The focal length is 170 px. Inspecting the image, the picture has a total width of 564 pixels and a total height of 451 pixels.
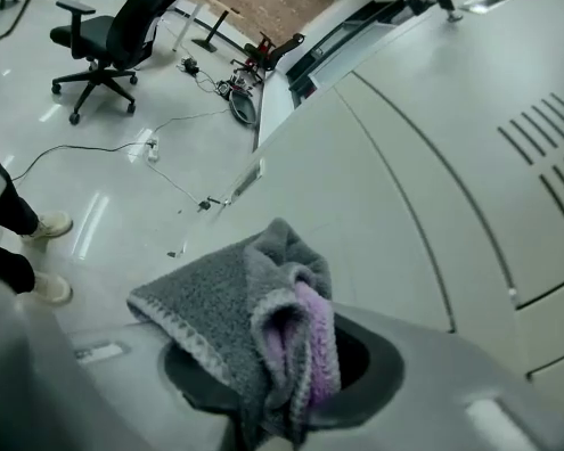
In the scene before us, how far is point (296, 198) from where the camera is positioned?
154 millimetres

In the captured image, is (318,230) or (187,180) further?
(187,180)

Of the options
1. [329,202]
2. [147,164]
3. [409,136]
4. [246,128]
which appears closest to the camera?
[409,136]

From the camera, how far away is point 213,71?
160.0 centimetres

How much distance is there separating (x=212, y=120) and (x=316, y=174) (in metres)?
1.598

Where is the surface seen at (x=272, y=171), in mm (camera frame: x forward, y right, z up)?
(209, -12, 68)

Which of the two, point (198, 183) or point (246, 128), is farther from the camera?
point (246, 128)

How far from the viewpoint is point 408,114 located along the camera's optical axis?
0.086m

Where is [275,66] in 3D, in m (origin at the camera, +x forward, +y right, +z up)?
(2.142, -0.127, 2.577)

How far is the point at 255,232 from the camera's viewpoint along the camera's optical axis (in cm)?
19.3

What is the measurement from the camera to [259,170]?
0.798ft

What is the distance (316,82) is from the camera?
1.736 meters

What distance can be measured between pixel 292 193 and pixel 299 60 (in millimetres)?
3531

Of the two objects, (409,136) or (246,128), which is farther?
(246,128)

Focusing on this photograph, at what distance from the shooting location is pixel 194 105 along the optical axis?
47.78 inches

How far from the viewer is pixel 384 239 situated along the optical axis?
0.277 feet

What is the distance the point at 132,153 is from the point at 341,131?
1165 mm

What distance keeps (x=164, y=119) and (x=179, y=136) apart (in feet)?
0.629

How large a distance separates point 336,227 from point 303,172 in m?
0.071

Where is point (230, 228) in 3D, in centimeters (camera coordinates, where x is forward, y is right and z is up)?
(25.6, -7.8, -0.5)

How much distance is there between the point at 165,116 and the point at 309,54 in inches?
107.12

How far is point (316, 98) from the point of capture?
0.187 metres

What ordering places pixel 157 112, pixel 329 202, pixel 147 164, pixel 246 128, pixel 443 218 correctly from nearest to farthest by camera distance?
1. pixel 443 218
2. pixel 329 202
3. pixel 147 164
4. pixel 157 112
5. pixel 246 128
